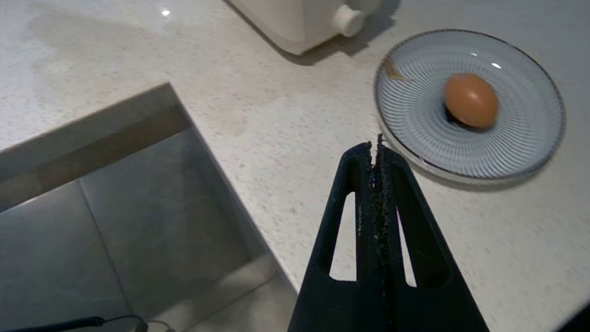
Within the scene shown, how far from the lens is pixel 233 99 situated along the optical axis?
0.430m

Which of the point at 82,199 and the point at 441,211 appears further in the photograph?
the point at 82,199

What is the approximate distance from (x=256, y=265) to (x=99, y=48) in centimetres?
84.2

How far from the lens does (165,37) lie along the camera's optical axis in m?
0.476

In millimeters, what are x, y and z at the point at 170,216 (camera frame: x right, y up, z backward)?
(-371, -153, -1286)

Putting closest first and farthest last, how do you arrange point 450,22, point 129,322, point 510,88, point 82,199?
1. point 510,88
2. point 450,22
3. point 129,322
4. point 82,199

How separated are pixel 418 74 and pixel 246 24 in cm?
20.3

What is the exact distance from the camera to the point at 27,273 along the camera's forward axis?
1213 millimetres

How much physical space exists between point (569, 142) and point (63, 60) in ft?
1.728

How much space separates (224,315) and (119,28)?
33.41 inches

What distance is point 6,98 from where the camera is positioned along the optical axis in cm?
43.7

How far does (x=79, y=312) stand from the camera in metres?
1.154

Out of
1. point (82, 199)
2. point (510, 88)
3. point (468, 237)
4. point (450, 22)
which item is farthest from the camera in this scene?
point (82, 199)

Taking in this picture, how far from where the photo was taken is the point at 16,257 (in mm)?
1238

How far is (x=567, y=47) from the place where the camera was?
1.500ft

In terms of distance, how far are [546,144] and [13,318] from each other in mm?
1326

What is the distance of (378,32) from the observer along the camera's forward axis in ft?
1.558

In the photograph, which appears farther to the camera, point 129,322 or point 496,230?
point 129,322

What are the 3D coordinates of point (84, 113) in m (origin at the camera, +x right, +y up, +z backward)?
(-0.203, 0.050, -0.425)

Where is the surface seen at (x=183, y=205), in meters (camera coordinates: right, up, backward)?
(-0.338, -0.121, -1.305)

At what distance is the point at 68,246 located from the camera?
1.248 m

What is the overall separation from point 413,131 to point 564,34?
0.249 metres

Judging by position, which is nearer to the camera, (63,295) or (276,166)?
(276,166)
